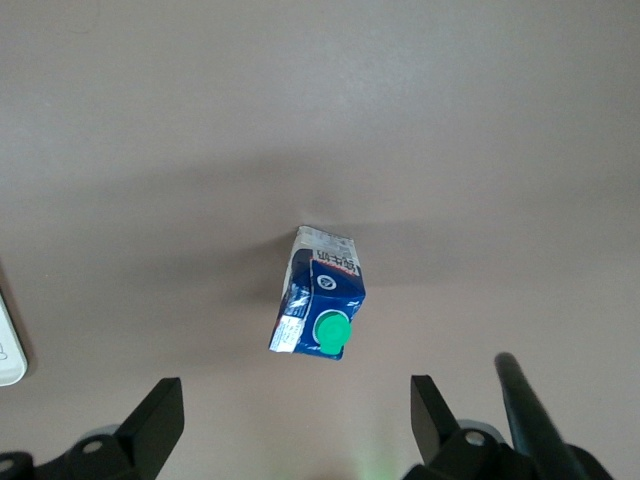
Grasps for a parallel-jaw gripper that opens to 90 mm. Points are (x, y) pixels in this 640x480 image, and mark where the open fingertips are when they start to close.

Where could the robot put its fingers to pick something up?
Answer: [[273, 297], [358, 324]]

